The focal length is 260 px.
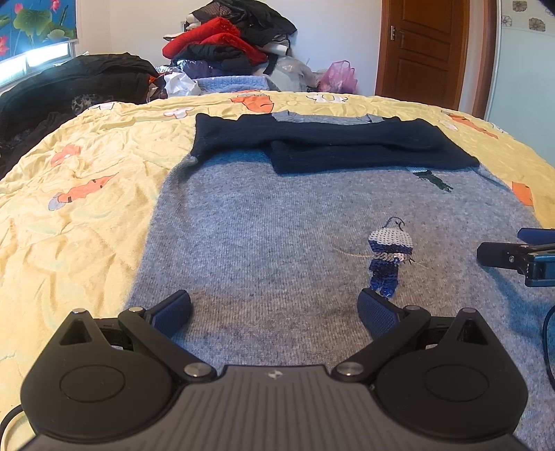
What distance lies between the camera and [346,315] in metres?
0.135

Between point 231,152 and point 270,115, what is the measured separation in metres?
0.176

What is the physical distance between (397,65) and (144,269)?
2503mm

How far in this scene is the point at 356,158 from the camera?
0.888 feet

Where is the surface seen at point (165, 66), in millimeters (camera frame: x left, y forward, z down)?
(725, 1363, -1090)

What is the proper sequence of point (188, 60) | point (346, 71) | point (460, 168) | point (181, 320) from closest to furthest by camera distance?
1. point (181, 320)
2. point (460, 168)
3. point (188, 60)
4. point (346, 71)

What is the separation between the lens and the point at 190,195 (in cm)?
22.7

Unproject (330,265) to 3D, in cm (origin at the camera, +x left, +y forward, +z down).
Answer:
(-3.5, 16.4, 2.2)

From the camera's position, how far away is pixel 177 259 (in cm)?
16.6

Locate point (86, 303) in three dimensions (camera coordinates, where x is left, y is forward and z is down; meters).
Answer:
(0.126, 0.136, 0.049)

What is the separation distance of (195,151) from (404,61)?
239.6cm

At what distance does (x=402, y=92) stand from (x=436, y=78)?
415 mm

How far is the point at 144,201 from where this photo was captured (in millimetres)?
220

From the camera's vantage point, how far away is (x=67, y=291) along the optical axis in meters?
0.140

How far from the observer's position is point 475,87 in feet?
5.316

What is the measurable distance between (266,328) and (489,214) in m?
0.259

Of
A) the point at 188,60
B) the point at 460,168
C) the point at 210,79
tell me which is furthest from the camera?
the point at 188,60

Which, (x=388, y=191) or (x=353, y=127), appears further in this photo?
(x=353, y=127)

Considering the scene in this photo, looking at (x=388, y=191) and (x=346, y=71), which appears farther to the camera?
(x=346, y=71)

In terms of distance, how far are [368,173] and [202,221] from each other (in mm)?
175

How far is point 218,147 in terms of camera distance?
0.902ft

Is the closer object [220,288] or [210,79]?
[220,288]

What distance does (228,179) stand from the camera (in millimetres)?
241
